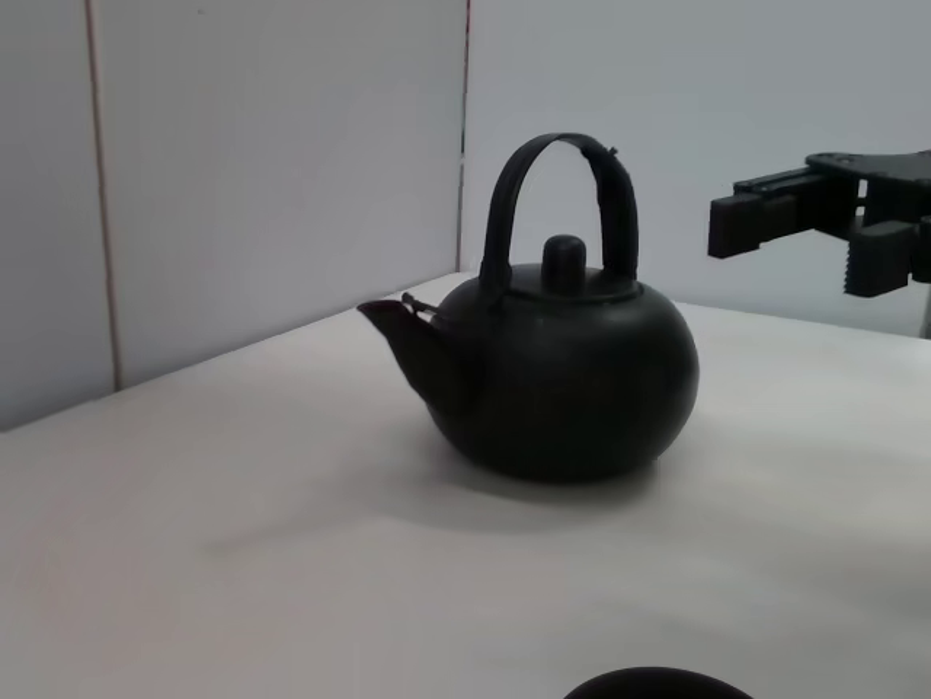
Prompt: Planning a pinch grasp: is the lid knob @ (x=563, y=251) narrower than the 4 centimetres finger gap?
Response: yes

